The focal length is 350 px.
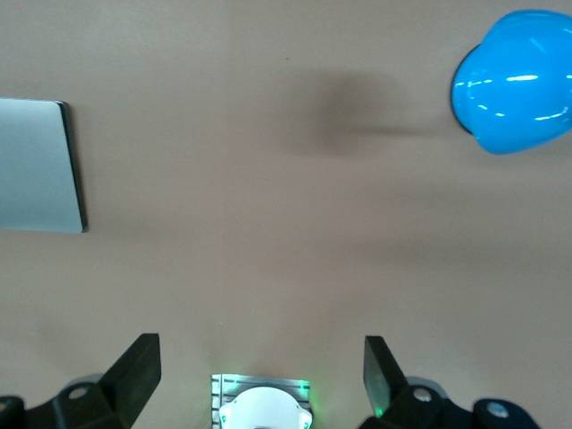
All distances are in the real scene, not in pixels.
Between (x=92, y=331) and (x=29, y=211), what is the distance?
0.249 m

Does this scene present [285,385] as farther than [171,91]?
Yes

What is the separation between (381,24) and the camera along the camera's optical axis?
48.0 cm

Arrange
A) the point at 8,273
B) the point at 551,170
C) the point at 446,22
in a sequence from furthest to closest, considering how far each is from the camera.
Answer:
the point at 8,273 → the point at 551,170 → the point at 446,22

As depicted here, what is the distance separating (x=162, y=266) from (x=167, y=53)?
1.131 feet

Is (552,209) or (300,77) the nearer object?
(300,77)

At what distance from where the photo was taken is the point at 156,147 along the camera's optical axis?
54.3 cm

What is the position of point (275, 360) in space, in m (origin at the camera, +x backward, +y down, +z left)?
(-0.671, 0.283, 0.020)

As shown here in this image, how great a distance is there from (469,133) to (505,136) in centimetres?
25.4

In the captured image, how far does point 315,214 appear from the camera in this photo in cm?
57.2

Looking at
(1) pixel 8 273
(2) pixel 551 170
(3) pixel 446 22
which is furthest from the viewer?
(1) pixel 8 273

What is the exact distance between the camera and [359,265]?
601 mm

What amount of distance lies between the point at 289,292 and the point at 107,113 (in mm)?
414

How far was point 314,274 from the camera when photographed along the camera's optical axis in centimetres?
60.8

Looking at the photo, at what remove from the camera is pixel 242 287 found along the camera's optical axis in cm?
61.9

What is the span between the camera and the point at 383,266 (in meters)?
0.600

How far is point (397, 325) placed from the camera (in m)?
0.638

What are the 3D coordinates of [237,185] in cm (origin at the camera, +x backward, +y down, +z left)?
(-55.9, -4.6, 7.7)

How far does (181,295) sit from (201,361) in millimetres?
150

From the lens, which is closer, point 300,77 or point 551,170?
point 300,77

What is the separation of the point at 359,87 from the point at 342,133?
0.069 m

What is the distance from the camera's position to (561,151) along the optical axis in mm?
530

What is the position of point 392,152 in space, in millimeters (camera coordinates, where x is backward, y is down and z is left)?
(-537, -96, -165)
